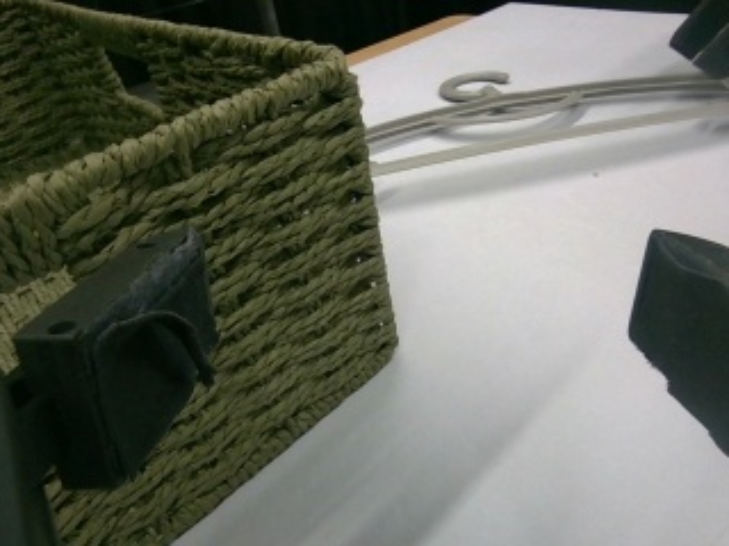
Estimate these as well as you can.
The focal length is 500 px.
**Question:** Calculate the distance from the basket wall at pixel 281,228 to the point at 304,399. A rough figure will do.
**Answer:** ~7 centimetres

**Question:** From the camera, how far is the point at 263,335? A rough figure will do.
**Answer:** ~15 centimetres

**Question:** Next, the distance between the point at 53,358 and the point at 117,133. A rough figure will do.
**Answer:** ~34 centimetres

**Question:** If you measured from the camera, would the point at 17,285 or the basket wall at pixel 281,228 be closer?
**Answer:** the point at 17,285

